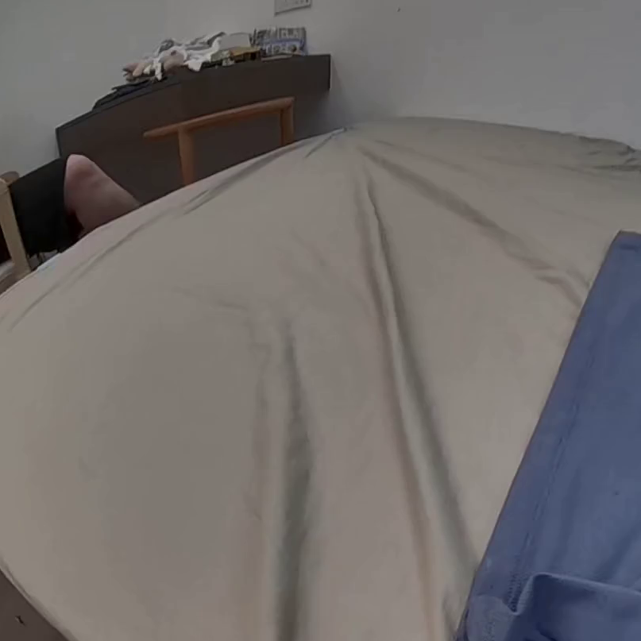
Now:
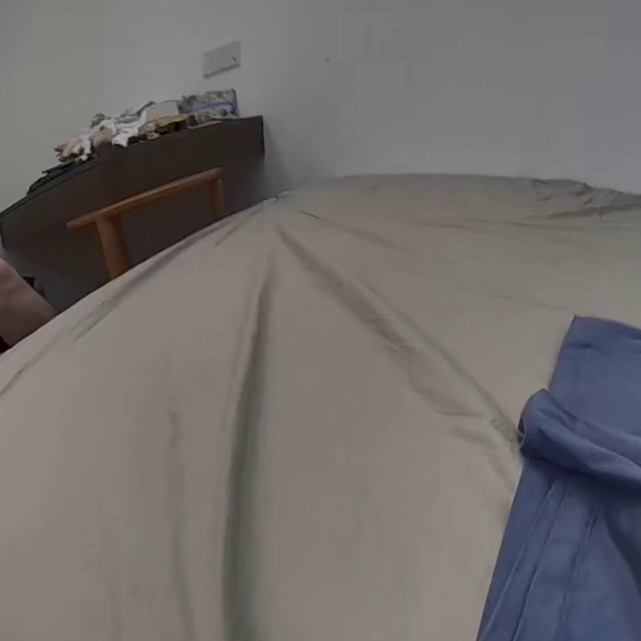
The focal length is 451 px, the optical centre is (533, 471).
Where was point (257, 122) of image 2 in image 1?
[325, 60]
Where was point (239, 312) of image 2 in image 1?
[351, 201]
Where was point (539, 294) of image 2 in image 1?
[593, 216]
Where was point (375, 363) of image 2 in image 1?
[477, 238]
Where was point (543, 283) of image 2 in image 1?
[596, 210]
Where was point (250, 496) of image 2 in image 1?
[398, 294]
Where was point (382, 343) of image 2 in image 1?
[479, 228]
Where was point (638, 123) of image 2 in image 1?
out of view
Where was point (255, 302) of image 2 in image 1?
[363, 196]
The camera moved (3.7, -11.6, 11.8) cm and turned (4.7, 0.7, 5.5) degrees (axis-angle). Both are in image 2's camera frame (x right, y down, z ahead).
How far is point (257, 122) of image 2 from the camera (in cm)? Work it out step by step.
In image 1: (325, 60)
Lens distortion: too large to triangulate
Estimated depth ≈ 96.8 cm
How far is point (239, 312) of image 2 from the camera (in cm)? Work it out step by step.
In image 1: (351, 201)
Lens distortion: too large to triangulate
Estimated depth ≈ 39.1 cm
